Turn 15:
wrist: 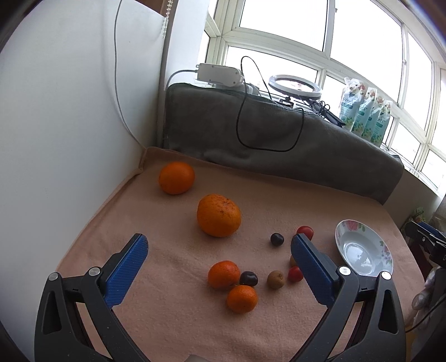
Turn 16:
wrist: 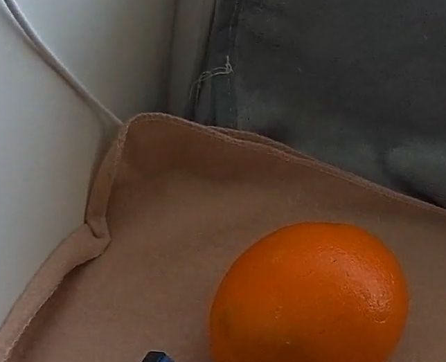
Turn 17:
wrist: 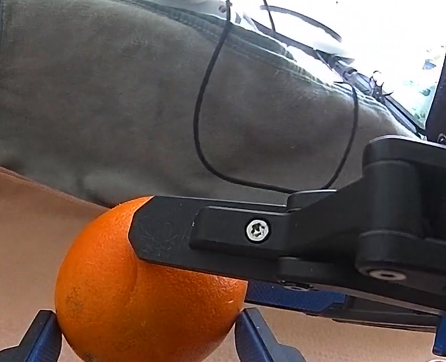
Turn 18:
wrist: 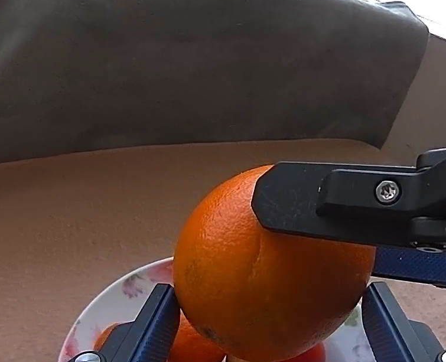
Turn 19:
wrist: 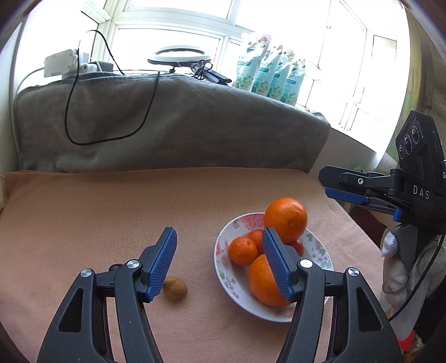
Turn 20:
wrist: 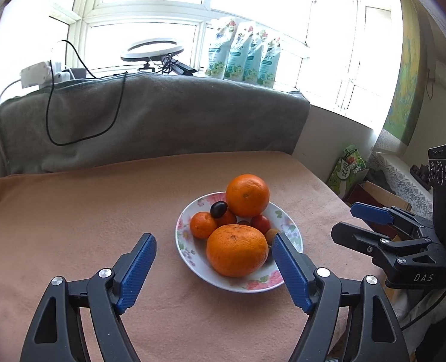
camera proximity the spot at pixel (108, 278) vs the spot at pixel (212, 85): spot at pixel (108, 278)
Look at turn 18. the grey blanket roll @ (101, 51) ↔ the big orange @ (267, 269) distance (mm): 244
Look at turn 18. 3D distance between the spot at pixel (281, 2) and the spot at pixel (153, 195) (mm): 212
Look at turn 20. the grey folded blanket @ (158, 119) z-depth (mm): 329
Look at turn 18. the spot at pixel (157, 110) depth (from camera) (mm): 330
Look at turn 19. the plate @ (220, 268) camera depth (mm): 181
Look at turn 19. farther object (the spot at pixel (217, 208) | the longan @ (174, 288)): spot at pixel (217, 208)
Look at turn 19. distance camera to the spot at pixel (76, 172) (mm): 255
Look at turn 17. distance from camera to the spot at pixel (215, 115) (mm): 283
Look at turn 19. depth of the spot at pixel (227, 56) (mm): 874
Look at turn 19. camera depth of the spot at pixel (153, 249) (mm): 88
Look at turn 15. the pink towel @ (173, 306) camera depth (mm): 162
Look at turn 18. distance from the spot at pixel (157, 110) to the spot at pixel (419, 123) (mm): 392
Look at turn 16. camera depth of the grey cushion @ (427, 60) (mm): 201
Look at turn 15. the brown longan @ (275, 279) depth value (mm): 196
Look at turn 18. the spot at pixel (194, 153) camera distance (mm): 362
